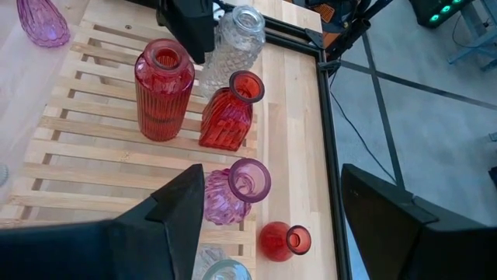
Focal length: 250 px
**Question:** What's the image-vertical offset of the pink vase at (236, 190) from the gripper's line in the wrist camera, in mm?
**Answer:** I'd say 54 millimeters down.

**Question:** Along the approach direction, how far must the gripper still advance to reach the pink vase at (236, 190), in mm?
**Answer:** It's 78 millimeters.

**Question:** Sideways move to line up with the pink vase at (236, 190), please. (in mm)
**Answer:** 20 millimeters to the left.

